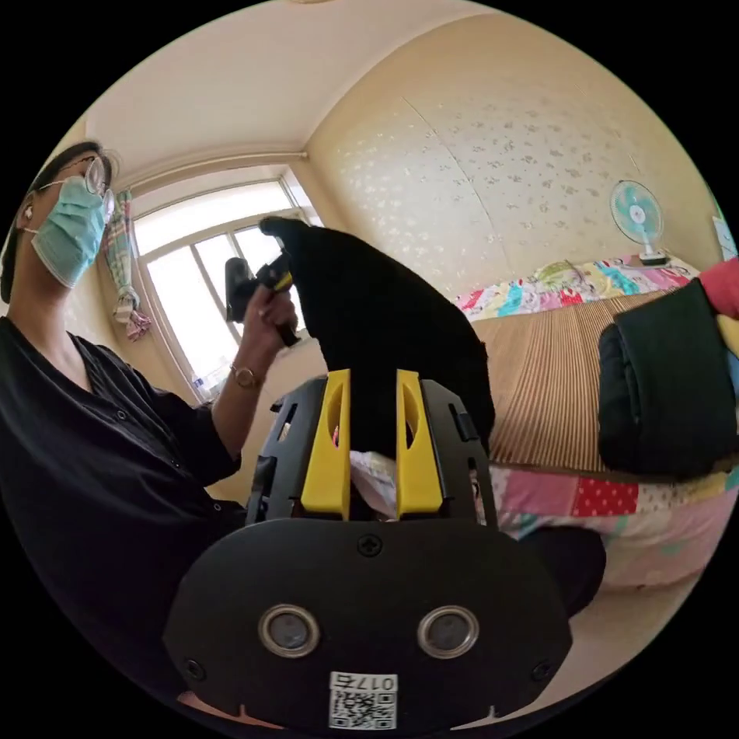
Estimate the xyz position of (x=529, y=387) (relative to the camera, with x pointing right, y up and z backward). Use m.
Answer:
(0.407, -0.042, -0.467)

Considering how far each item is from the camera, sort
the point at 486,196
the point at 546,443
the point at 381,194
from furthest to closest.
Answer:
the point at 381,194, the point at 486,196, the point at 546,443

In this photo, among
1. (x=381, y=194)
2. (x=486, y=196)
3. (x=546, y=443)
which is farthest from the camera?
(x=381, y=194)

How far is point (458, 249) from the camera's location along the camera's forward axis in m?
1.592

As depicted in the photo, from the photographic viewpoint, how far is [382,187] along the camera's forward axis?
64.86 inches

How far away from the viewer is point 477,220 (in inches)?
53.40

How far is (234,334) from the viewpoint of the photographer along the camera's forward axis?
1579 mm

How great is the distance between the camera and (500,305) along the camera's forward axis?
1116 mm

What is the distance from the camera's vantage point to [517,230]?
1.203m

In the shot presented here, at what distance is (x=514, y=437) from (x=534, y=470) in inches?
3.66

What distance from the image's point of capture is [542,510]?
0.233 m

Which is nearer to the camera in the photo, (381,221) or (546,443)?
(546,443)

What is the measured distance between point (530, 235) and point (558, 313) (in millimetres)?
943

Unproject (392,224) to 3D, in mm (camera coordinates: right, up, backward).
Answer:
(214, 1387, -1823)

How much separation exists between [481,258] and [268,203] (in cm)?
217.2

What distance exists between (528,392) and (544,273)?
3.966 ft

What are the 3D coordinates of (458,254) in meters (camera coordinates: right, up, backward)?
(0.751, 0.973, -1.614)

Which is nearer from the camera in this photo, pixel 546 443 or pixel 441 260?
pixel 546 443

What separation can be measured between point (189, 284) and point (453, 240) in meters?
2.220

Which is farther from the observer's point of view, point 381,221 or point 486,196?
point 381,221

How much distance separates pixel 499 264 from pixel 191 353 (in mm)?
2495

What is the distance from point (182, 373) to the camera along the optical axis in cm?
122.8

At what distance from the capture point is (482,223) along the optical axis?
1.344 metres
